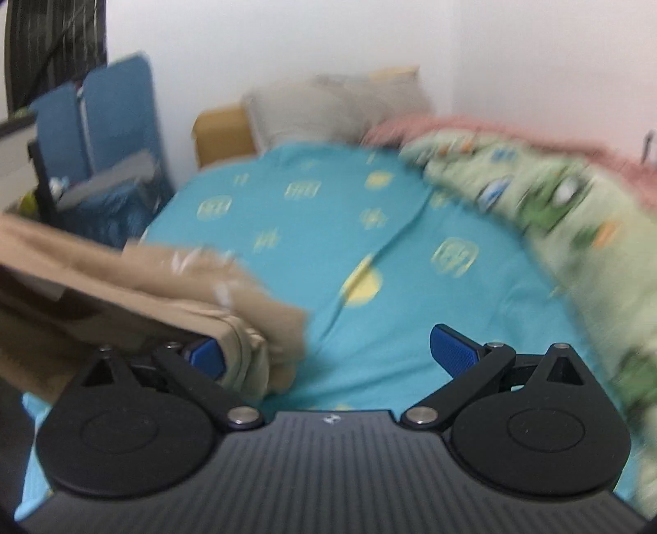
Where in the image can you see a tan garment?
(136, 283)

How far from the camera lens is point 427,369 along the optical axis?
266mm

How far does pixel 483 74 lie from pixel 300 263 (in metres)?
1.065

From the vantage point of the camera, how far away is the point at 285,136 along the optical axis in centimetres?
93.6

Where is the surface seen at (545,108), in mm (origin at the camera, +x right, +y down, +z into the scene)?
(636, -441, 676)

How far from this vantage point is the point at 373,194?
0.650m

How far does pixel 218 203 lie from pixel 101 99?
3.134ft

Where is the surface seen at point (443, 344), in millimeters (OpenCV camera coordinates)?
(47, 38, 121)

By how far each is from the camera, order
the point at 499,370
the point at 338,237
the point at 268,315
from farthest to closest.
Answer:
1. the point at 338,237
2. the point at 268,315
3. the point at 499,370

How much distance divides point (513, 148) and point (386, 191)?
0.321m

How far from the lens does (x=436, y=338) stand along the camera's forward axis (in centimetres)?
12.7

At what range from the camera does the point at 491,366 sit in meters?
0.075

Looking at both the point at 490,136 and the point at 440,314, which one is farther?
the point at 490,136

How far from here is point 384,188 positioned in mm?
679

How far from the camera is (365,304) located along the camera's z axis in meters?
0.353

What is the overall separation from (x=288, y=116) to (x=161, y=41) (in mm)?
709

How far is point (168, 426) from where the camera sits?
0.156 feet

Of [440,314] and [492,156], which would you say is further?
[492,156]

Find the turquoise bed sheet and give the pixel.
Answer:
[328, 214]
